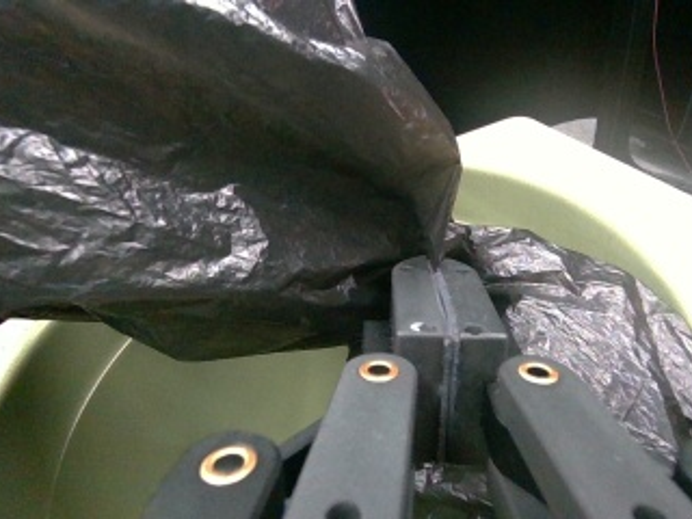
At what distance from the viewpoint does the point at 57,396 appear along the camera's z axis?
0.168m

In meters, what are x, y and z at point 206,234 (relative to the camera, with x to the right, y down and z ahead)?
(-0.028, -0.005, 0.099)

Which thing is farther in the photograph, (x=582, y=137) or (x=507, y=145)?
(x=582, y=137)

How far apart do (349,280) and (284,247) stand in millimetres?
18

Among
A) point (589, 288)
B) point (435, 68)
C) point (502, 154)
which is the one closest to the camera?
point (589, 288)

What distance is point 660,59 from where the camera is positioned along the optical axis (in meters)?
1.314

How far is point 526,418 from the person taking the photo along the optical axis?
0.195 ft

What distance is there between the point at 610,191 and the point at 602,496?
0.521m

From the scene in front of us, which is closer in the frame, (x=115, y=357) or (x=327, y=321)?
(x=327, y=321)

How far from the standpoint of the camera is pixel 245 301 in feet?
0.328

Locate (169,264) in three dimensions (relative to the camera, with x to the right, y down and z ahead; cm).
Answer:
(-3.5, 0.1, 9.6)

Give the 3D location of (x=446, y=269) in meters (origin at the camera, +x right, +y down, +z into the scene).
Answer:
(0.023, 0.002, 0.107)

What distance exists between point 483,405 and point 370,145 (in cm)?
5.6

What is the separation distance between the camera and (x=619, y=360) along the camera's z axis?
0.093 m

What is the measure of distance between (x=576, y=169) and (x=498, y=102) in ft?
2.977

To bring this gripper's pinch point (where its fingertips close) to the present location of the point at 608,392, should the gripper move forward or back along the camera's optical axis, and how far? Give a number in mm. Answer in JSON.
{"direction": "back", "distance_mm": 22}

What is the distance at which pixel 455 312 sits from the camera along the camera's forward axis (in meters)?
0.083

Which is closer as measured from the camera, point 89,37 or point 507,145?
point 89,37

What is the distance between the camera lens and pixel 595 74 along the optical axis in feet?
4.622

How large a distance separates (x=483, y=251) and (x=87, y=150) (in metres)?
0.091

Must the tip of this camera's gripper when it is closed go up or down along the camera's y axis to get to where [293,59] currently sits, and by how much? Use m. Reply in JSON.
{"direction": "up", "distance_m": 0.044}

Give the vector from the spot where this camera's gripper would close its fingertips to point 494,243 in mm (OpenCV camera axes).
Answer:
(21, -11, 10)

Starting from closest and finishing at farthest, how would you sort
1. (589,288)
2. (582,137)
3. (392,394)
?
(392,394), (589,288), (582,137)

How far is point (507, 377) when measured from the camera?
2.65 inches

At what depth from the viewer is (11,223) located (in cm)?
8.9

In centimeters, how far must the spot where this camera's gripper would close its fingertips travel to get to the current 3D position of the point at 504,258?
2.4
